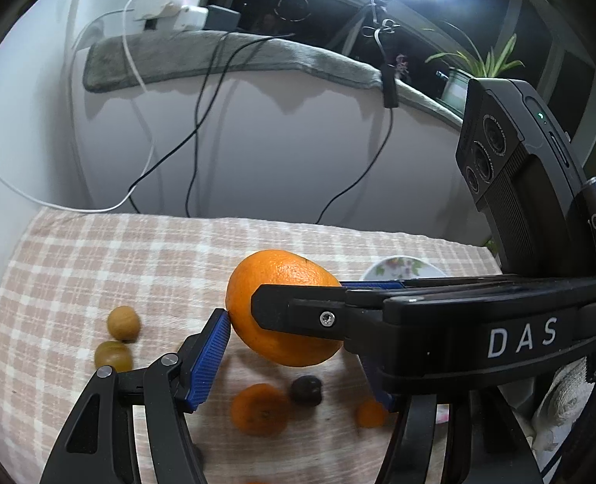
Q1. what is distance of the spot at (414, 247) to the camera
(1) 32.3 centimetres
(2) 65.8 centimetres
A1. 1

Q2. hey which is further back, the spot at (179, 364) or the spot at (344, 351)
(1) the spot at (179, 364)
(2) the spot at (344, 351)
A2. 2

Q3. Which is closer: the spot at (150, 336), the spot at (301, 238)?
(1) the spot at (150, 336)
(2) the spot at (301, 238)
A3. 1

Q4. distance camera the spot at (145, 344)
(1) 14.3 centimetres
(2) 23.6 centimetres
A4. 1

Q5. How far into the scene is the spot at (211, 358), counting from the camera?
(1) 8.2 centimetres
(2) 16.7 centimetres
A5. 1

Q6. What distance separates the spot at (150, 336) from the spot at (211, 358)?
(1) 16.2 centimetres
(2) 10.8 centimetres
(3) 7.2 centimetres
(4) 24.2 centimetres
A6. 2

